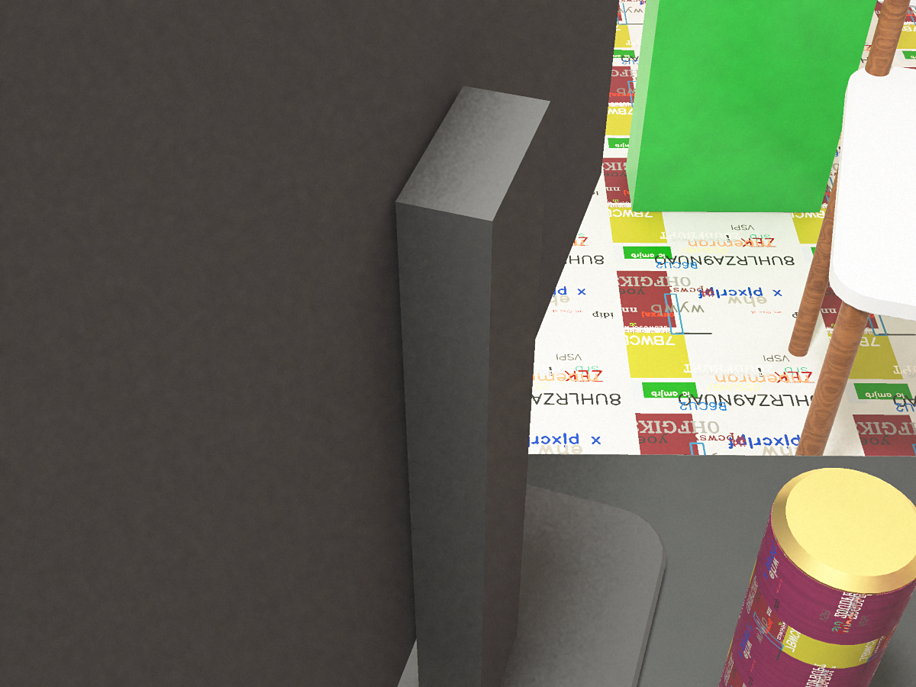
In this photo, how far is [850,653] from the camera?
1.353ft

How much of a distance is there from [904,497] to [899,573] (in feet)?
0.11

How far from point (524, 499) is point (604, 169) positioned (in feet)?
5.32

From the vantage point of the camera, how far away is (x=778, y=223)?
1.91m

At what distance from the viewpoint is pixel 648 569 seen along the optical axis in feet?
1.76

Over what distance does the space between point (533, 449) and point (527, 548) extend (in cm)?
102.4

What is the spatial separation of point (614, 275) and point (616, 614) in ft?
4.34

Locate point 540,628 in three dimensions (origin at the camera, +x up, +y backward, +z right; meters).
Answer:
(-0.124, -0.514, 0.036)

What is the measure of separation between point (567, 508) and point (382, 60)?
33.6 cm

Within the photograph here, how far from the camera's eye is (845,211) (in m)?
1.19

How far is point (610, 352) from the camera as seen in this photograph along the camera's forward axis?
66.76 inches

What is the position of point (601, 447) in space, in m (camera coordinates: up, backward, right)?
(-0.138, -1.568, 0.191)

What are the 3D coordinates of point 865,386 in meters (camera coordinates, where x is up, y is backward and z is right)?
(-0.060, -1.647, 0.568)

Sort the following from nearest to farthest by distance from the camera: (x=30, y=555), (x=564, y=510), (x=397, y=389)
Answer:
(x=30, y=555) → (x=397, y=389) → (x=564, y=510)

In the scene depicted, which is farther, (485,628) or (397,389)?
(485,628)

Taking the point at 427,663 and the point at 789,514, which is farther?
the point at 427,663

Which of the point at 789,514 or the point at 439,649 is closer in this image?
the point at 789,514

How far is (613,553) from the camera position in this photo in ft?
1.78

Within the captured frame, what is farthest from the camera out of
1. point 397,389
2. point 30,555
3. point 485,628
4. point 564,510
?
point 564,510

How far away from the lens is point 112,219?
16.9 cm

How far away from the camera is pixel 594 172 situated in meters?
0.62

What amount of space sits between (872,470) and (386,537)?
1.059 feet

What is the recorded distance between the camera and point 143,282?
18.1cm
